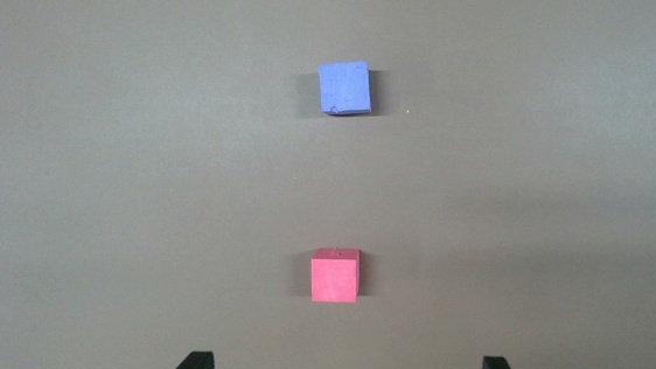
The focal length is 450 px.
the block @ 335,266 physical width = 64 mm
